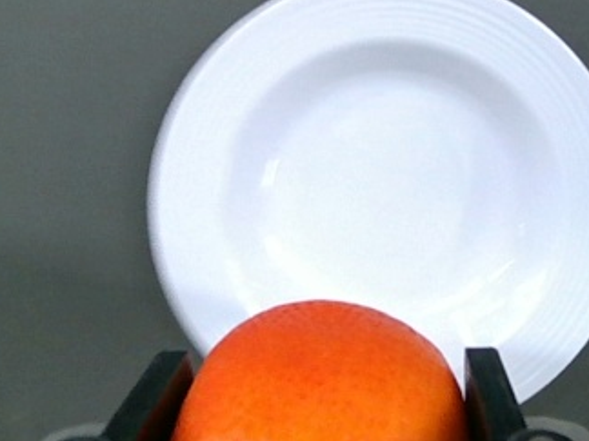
How far is the surface at (457, 276) away from the orange at pixel (317, 438)? (in millimetres) 241 mm
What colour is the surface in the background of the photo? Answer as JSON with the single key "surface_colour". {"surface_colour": "grey"}
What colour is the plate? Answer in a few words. White.
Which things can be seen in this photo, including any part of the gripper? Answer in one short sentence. An orange fruit, a round dish and two dark gripper fingers are in view.
